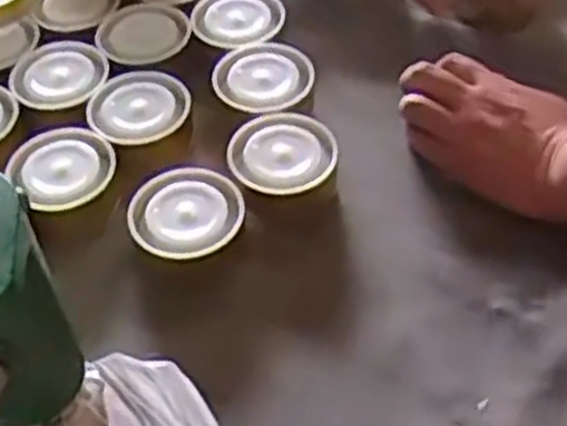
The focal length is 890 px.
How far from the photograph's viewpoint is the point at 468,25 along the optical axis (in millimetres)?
681

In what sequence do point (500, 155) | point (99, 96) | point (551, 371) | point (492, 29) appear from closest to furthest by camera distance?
point (551, 371), point (500, 155), point (99, 96), point (492, 29)

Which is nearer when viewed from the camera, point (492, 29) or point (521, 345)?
point (521, 345)

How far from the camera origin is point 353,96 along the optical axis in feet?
2.03

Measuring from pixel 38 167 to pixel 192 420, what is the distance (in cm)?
20.5

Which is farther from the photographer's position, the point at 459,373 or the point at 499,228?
the point at 499,228

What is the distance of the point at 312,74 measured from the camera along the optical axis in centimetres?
60.8

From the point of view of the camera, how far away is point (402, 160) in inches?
23.37

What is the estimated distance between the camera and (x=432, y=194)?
57.8 cm

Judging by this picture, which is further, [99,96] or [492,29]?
[492,29]

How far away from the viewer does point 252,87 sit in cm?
60.6

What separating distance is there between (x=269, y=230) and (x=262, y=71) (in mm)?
130

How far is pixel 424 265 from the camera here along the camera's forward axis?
0.53 meters

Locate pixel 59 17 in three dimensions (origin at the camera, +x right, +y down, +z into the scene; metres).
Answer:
(-0.169, -0.147, 0.663)

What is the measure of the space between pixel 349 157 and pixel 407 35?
169mm

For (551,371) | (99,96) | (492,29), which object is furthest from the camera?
(492,29)

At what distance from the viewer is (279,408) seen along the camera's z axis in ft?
1.55

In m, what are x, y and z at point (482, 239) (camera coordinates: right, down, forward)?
(0.122, 0.016, 0.544)

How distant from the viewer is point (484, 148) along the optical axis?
21.65 inches

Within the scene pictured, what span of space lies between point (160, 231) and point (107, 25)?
20.6cm

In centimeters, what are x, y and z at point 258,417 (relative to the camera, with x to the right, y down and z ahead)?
(-1.3, 10.8, 46.9)

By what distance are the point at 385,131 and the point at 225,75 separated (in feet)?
0.38

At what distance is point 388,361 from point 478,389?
0.165ft
